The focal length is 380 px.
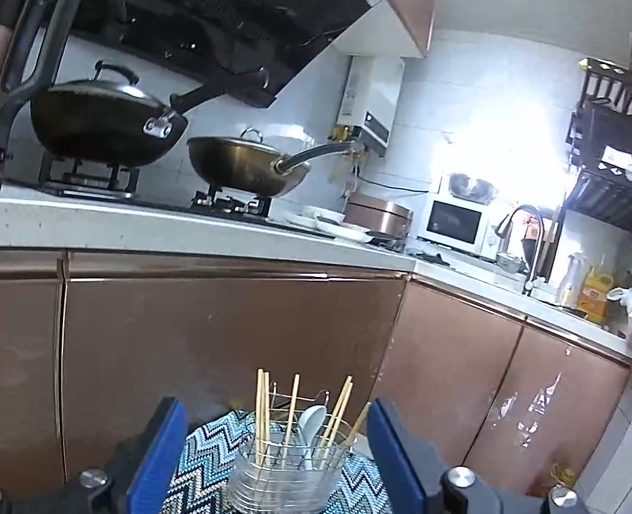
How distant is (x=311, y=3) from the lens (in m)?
0.896

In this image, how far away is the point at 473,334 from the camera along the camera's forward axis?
1200 mm

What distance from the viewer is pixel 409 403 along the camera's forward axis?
1298 mm

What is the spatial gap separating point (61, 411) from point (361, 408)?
3.877 ft

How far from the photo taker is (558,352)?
1036mm

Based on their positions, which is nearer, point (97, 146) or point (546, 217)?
point (97, 146)

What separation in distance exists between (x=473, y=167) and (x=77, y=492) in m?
1.968

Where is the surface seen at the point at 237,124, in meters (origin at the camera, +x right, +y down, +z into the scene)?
(-0.261, -0.463, 1.226)

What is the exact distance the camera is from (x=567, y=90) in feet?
4.902

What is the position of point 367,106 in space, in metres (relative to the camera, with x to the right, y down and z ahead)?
(0.246, -0.694, 1.624)

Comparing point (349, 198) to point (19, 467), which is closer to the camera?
point (19, 467)

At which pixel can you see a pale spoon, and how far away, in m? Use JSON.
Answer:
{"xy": [311, 426], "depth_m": 0.447}

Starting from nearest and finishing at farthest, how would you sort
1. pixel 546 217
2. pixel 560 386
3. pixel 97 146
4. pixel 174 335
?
pixel 174 335
pixel 97 146
pixel 560 386
pixel 546 217

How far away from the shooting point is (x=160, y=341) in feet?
1.552

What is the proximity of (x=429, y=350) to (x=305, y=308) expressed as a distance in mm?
697

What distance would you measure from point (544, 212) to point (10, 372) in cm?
193.3

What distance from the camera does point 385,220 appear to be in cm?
169.5

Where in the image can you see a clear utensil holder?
(286, 475)

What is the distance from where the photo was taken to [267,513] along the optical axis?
40.1 centimetres
